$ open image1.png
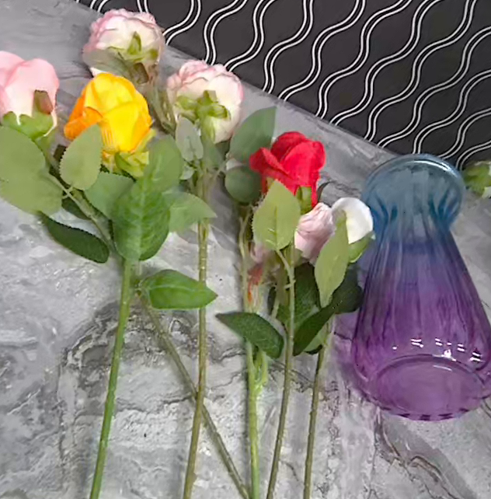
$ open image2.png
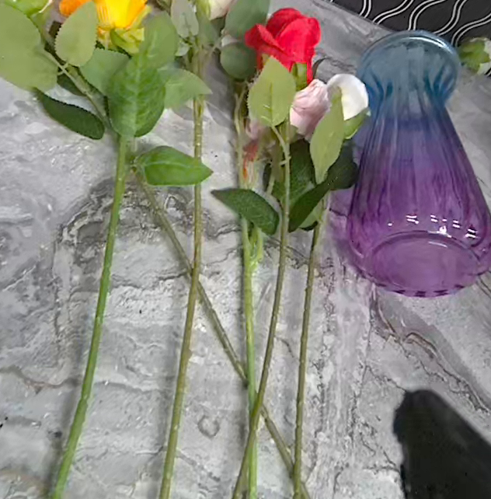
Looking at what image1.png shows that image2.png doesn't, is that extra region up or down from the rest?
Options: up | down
up
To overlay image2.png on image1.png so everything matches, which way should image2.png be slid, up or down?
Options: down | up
down
